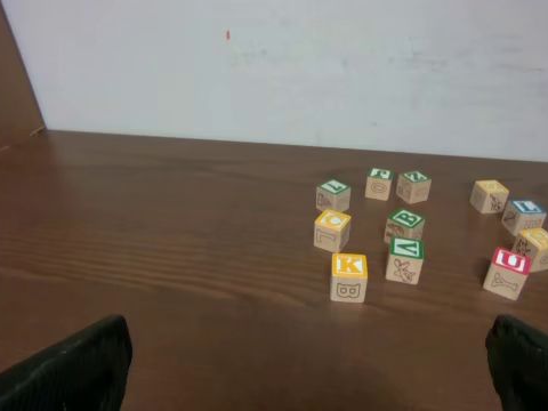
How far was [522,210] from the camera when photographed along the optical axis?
0.382 metres

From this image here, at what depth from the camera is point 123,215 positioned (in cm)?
45.0

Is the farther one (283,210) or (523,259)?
(283,210)

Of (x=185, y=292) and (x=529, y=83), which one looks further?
(x=529, y=83)

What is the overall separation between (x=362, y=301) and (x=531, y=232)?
0.629 ft

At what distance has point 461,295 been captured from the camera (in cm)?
32.2

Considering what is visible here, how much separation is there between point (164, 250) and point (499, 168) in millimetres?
490

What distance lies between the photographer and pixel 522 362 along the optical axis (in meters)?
0.073

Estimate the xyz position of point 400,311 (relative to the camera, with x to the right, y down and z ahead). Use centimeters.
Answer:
(10.9, 9.1, 31.0)

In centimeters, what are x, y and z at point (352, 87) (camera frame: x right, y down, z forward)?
(12.0, -18.1, 55.9)

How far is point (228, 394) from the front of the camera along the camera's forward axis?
0.834 ft

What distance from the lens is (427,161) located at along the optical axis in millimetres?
562

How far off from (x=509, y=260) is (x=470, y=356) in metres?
0.101

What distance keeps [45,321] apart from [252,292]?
16.9 centimetres

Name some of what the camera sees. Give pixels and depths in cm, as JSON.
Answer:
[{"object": "wall", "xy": [394, 57], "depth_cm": 52.6}]

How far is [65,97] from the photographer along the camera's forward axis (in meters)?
0.660

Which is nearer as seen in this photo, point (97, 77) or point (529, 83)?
point (529, 83)

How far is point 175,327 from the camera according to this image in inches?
12.06
